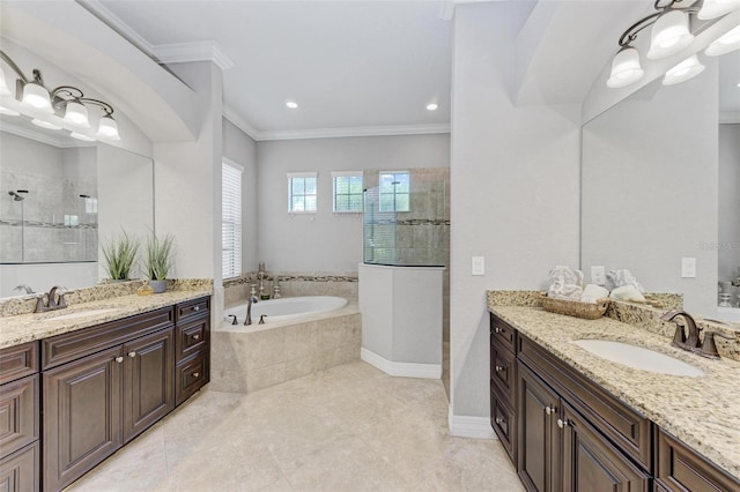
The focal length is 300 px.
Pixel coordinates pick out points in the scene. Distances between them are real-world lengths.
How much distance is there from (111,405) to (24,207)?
1.35m

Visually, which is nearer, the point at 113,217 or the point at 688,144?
the point at 688,144

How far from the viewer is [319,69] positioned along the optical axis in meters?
2.85

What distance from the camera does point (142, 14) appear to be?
219cm

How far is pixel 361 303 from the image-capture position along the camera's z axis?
11.6 ft

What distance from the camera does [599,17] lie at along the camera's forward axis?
58.2 inches

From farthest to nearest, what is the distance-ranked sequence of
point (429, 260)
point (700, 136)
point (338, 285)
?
point (338, 285), point (429, 260), point (700, 136)

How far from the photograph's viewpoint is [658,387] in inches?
35.0

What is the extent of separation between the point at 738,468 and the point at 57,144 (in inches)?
134

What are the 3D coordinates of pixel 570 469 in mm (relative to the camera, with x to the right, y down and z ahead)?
(751, 837, 1128)

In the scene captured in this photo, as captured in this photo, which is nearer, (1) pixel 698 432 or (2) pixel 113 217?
(1) pixel 698 432

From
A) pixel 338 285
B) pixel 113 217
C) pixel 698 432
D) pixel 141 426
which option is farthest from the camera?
pixel 338 285

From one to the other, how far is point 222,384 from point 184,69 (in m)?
2.84

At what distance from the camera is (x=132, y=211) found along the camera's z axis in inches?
102

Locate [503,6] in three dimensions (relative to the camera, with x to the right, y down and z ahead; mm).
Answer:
(891, -1600, 2010)

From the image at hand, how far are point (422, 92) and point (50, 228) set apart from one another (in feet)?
11.0

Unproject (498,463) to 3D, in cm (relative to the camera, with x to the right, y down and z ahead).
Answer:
(77, 131, 181)

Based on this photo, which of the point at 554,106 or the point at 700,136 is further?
the point at 554,106

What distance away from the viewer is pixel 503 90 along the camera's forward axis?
2.04 metres

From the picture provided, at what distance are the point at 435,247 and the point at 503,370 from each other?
6.11 feet

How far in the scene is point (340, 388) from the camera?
2.76 metres

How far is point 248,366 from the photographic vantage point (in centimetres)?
270

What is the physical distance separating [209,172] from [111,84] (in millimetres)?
855
